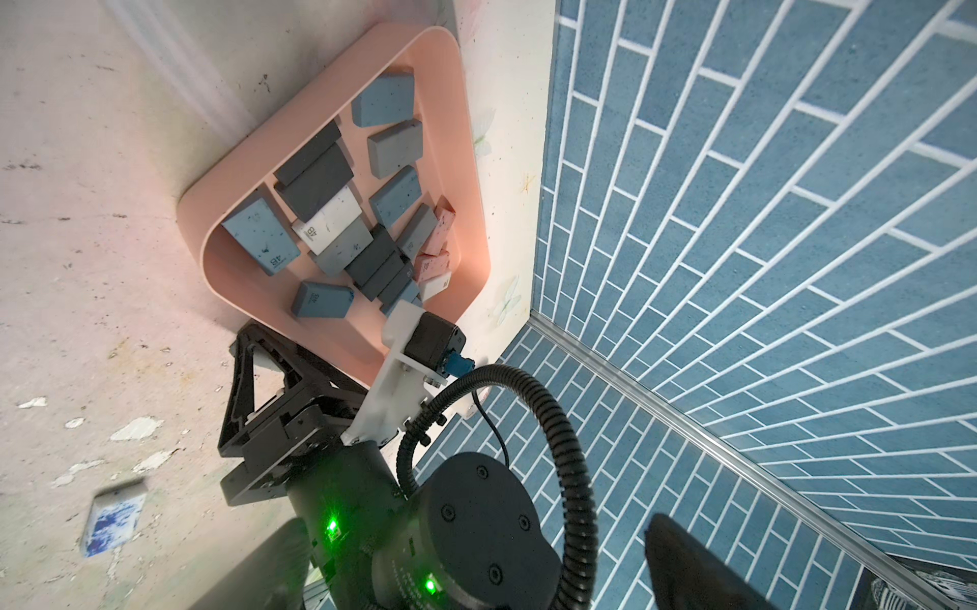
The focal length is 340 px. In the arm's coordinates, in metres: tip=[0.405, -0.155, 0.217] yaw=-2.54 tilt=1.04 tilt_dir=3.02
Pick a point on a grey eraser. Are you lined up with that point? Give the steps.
Grey eraser: pixel (395, 147)
Where the gripper would land, going straight down: (126, 192)
Gap right in the picture ≈ 0.138 m
Gap up in the picture ≈ -0.048 m, after correcting for the viewing angle (in raw pixels, the point is above the landing spot)
Picture right, in the arm's axes = (cos(yaw), sin(yaw)) = (cos(-2.54), sin(-2.54)) = (-0.824, -0.566)
Picture up, in the arm's axes = (-sin(yaw), cos(yaw)) = (0.566, -0.824)
Move = gap right × picture right + gap up × picture up = 0.138 × (-0.824, -0.566) + (-0.048) × (0.566, -0.824) = (-0.141, -0.039) m
Target = tip + move = (0.405, -0.155) + (-0.141, -0.039) = (0.264, -0.194) m
Distance to move = √((-0.141)² + (-0.039)²) = 0.146 m
Lined up (within 0.02 m)? 0.146 ≥ 0.02, so no
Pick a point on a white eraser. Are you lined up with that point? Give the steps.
White eraser: pixel (337, 214)
Where the gripper would land, going straight down: (126, 192)
Gap right in the picture ≈ 0.079 m
Gap up in the picture ≈ -0.064 m
Picture right, in the arm's axes = (cos(yaw), sin(yaw)) = (cos(-2.54), sin(-2.54)) = (-0.824, -0.566)
Picture up, in the arm's axes = (-sin(yaw), cos(yaw)) = (0.566, -0.824)
Move = gap right × picture right + gap up × picture up = 0.079 × (-0.824, -0.566) + (-0.064) × (0.566, -0.824) = (-0.101, 0.008) m
Target = tip + move = (0.405, -0.155) + (-0.101, 0.008) = (0.304, -0.147) m
Distance to move = √((-0.101)² + 0.008²) = 0.101 m
Lined up (within 0.02 m)? 0.101 ≥ 0.02, so no
